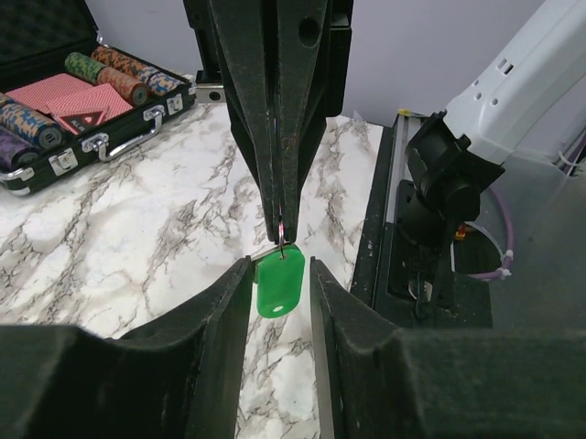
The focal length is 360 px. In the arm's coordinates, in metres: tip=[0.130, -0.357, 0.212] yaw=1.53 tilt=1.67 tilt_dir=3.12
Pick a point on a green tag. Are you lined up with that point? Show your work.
Green tag: at (279, 276)
Going straight down, the gripper lands at: (279, 270)
Offset right in the image ≈ 0.000 m
Offset up in the image ≈ -0.001 m
Image right, in the arm's axes = (cos(yaw), sin(yaw)) = (cos(1.53), sin(1.53)) = (0.041, 0.999)
Image up, in the arm's axes = (-sin(yaw), cos(yaw)) = (-0.999, 0.041)
Move = offset right × image right + offset up × image up = 0.000 × (0.041, 0.999) + (-0.001) × (-0.999, 0.041) = (0.001, 0.000) m
Target = tip + move = (0.130, -0.357) + (0.001, 0.000) = (0.131, -0.357) m
Distance to move = √(0.001² + 0.000²) = 0.001 m
Lined up (within 0.02 m)? 0.001 < 0.02, so yes
